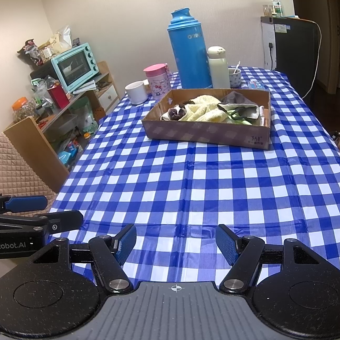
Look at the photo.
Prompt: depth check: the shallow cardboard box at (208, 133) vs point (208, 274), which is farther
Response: shallow cardboard box at (208, 133)

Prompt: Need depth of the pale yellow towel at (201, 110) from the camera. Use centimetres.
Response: 50.0

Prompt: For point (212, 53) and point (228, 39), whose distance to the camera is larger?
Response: point (228, 39)

